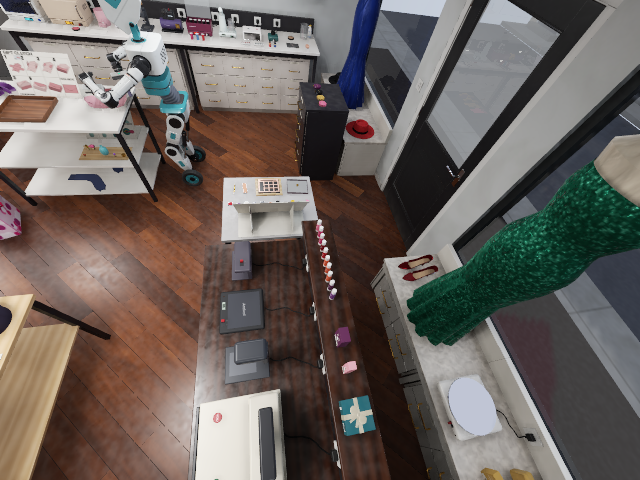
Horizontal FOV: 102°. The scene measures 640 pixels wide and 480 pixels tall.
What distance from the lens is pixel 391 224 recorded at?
2968mm

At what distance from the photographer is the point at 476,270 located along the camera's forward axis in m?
1.321

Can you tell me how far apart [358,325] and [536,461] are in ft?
4.261

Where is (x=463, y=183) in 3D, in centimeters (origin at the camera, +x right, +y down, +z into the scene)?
(106.4, -41.9, 192.5)

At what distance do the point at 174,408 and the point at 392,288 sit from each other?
176.4 centimetres

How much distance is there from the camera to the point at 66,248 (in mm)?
2292

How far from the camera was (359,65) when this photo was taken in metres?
2.874

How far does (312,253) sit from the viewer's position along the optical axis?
4.537 feet

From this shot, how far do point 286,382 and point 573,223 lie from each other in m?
1.299

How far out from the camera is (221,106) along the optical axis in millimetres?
3592

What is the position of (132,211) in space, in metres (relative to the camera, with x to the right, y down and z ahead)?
(-1.870, -0.284, 2.591)

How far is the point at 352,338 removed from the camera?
1168mm

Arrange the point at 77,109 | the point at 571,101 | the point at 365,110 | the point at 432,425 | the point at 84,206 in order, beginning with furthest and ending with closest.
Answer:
1. the point at 365,110
2. the point at 84,206
3. the point at 77,109
4. the point at 432,425
5. the point at 571,101

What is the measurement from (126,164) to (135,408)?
194.6 cm

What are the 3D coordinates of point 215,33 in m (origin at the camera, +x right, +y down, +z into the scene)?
(-1.246, -2.463, 3.097)

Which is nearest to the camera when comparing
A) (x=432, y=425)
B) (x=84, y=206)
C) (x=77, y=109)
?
(x=432, y=425)

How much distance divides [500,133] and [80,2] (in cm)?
411.3

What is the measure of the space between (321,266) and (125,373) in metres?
1.692

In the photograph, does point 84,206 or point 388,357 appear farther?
point 84,206

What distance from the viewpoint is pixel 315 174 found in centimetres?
310.2

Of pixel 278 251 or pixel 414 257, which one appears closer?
pixel 278 251

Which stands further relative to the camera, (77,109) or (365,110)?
(365,110)

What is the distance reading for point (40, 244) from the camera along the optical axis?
2279 millimetres
